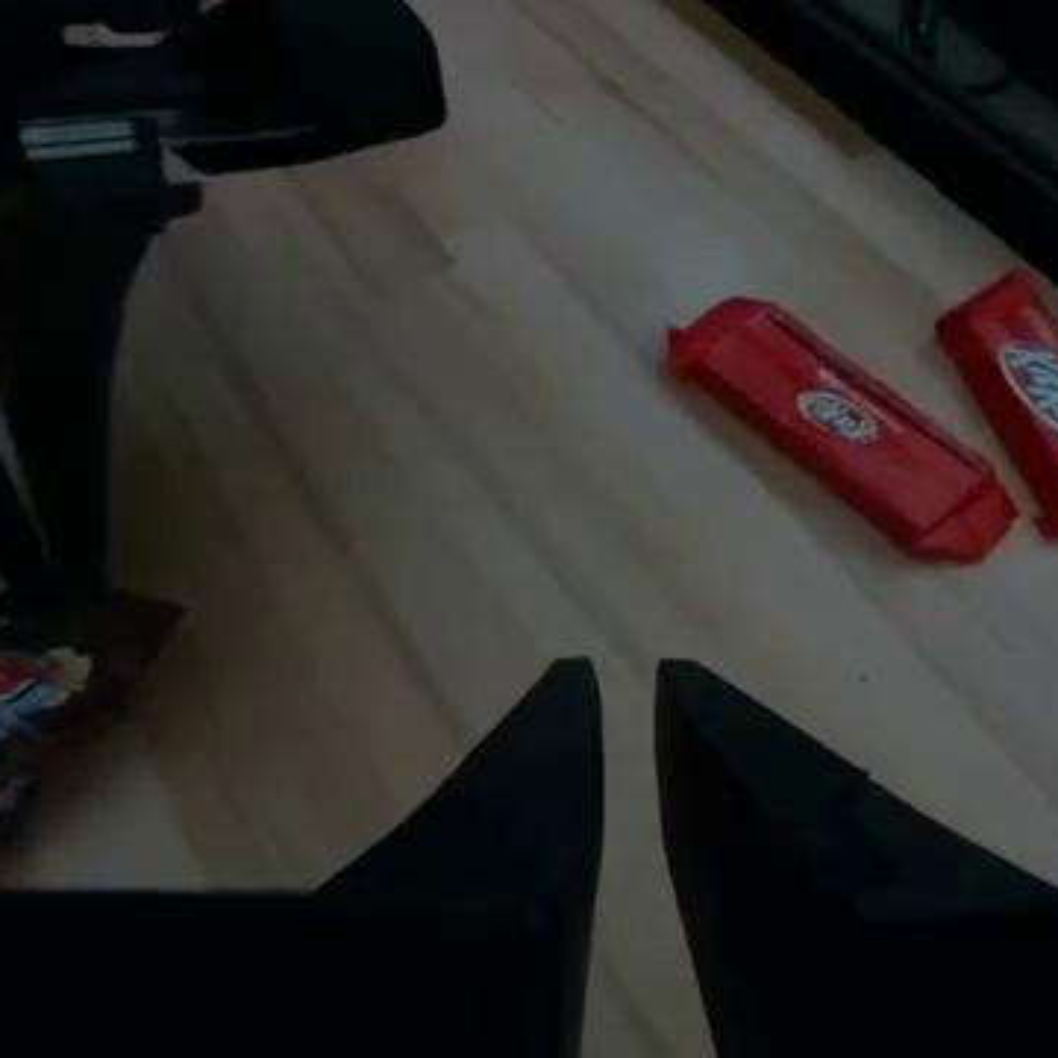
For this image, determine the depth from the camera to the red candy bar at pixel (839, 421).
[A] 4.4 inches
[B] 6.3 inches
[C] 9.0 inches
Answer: C
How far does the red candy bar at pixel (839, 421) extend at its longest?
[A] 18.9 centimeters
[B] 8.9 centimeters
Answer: B
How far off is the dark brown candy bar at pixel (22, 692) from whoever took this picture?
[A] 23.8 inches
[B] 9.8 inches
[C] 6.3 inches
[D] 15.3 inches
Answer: C
